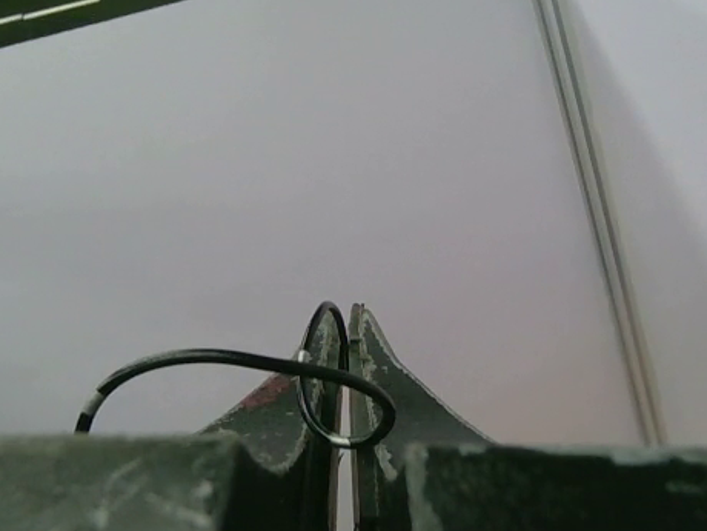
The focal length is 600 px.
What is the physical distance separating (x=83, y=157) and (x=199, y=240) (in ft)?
0.548

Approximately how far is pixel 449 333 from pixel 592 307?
0.251m

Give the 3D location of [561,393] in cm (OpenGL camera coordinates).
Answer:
(33.2, -20.3, -96.1)

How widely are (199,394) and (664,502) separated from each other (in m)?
0.807

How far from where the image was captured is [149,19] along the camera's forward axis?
712 mm

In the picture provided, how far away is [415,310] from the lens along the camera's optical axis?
0.865 metres

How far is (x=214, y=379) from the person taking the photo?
2.615 feet

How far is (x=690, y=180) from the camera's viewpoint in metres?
0.762

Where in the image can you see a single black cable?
(332,388)

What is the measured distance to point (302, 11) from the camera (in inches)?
29.98

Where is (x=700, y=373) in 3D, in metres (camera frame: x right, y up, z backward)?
(0.508, -0.158, -0.875)

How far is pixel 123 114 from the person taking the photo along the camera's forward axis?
0.719 meters

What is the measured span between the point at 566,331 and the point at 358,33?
0.550 meters

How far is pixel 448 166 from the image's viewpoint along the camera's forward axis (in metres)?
0.849

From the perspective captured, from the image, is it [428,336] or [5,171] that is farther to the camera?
[428,336]

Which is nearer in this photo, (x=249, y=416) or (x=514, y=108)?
(x=249, y=416)

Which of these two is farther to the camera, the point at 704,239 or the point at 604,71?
the point at 604,71

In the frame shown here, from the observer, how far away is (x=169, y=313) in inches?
30.23
